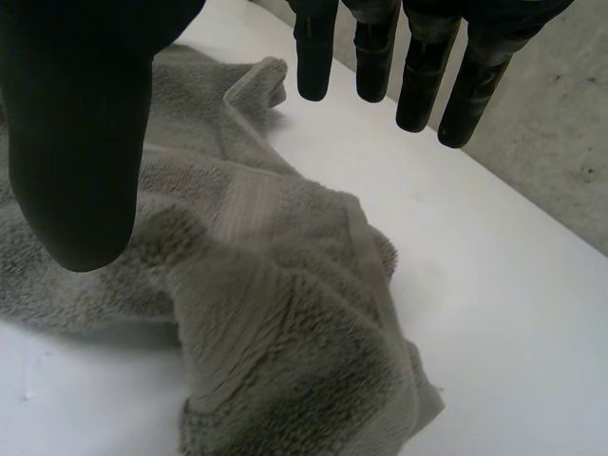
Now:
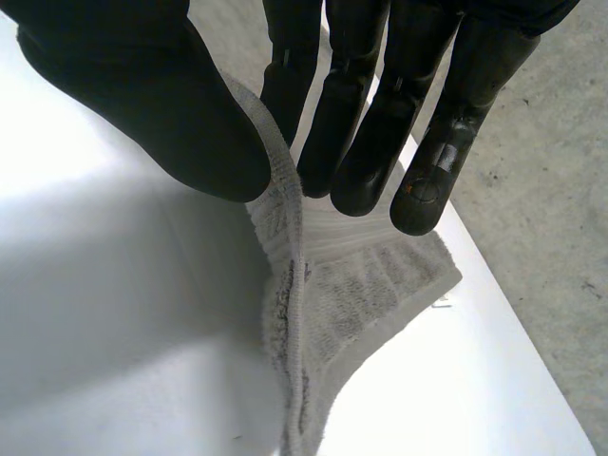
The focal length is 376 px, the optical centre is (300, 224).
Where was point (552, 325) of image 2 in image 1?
out of view
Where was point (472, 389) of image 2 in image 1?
out of view
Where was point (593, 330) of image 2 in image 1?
out of view
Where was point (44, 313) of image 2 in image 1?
out of view
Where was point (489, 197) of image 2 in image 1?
[593, 194]
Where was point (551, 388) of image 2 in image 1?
out of view
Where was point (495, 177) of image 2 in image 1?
[590, 170]
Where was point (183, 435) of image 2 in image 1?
out of view
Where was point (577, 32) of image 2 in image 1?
out of view
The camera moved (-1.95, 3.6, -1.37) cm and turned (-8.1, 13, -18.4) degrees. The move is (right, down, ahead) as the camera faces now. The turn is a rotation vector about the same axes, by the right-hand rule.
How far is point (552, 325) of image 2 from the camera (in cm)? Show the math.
In image 1: out of view, so can't triangulate
Depth: about 56.8 cm
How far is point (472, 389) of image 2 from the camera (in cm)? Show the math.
In image 1: out of view, so can't triangulate
Depth: about 34.2 cm
